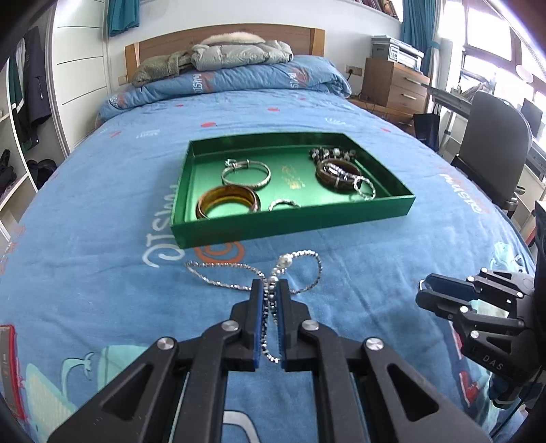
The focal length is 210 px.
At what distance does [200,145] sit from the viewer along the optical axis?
336 millimetres

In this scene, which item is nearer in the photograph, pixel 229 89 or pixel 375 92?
pixel 229 89

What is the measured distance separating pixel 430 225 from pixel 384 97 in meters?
1.642

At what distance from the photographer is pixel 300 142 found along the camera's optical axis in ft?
1.224

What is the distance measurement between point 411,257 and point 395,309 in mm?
74

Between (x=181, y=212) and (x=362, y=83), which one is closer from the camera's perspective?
(x=181, y=212)

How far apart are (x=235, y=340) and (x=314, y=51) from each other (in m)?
1.854

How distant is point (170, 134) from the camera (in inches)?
17.69

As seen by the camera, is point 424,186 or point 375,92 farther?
point 375,92

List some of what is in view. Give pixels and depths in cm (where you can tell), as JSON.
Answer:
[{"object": "necklace", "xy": [273, 290]}, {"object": "green tray", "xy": [293, 223], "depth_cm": 21.3}]

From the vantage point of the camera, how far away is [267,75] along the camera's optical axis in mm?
942

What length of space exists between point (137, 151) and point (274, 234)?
0.403m

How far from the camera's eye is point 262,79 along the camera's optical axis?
37.32 inches

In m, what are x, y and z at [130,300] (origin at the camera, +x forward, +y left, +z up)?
(0.159, 0.132, -0.067)

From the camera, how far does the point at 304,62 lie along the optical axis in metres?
0.989

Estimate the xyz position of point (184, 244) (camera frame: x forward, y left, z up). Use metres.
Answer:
(0.199, 0.086, -0.015)

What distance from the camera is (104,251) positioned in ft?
0.634

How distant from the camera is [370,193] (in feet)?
0.925
